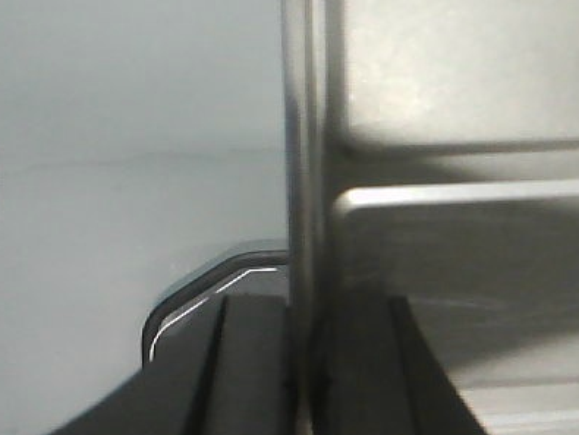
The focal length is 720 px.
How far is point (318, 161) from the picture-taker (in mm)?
123

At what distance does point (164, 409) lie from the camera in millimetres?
78

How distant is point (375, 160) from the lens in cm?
12.8

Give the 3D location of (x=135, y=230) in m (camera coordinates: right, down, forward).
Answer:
(-0.202, 0.017, 0.955)

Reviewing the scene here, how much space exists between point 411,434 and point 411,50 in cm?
6.8

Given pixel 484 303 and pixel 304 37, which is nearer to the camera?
pixel 304 37

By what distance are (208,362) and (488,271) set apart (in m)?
0.06

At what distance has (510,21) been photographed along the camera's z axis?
0.404 feet

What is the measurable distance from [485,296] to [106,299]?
886 millimetres

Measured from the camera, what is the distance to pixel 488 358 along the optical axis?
0.458ft

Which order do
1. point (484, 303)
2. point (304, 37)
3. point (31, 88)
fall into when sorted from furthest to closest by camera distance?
point (31, 88) > point (484, 303) > point (304, 37)

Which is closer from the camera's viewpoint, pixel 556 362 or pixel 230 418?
pixel 230 418

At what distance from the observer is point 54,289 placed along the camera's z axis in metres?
0.96

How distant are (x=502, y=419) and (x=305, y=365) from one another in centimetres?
6.2

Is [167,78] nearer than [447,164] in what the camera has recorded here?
No

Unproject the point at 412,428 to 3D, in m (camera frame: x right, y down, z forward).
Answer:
(0.014, 0.023, 0.081)

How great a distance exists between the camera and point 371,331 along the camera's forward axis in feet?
0.33

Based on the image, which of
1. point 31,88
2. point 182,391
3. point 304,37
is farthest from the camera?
point 31,88

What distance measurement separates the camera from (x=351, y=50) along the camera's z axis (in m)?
0.12

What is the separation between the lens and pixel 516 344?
5.48 inches

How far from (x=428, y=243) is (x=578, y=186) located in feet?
0.09

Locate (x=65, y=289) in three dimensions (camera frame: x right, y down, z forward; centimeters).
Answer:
(-29.5, 9.4, 96.4)
